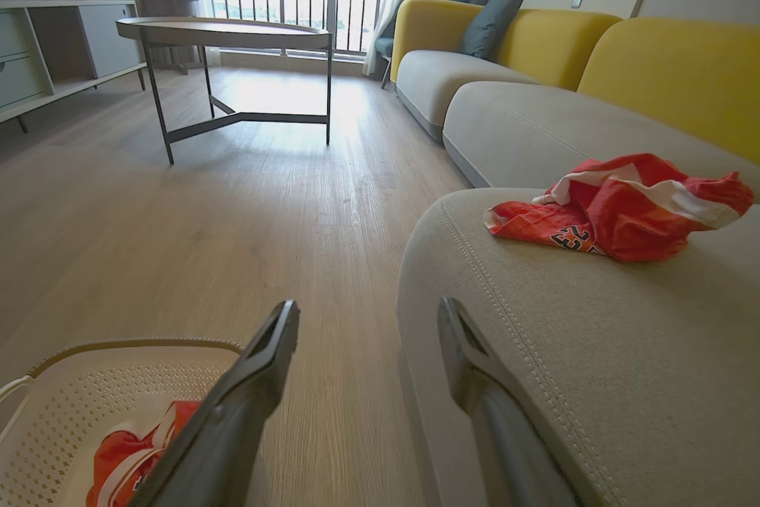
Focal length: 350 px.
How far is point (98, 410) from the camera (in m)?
0.481
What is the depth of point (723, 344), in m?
0.265
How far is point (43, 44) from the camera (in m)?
1.630
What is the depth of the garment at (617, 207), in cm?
37.4
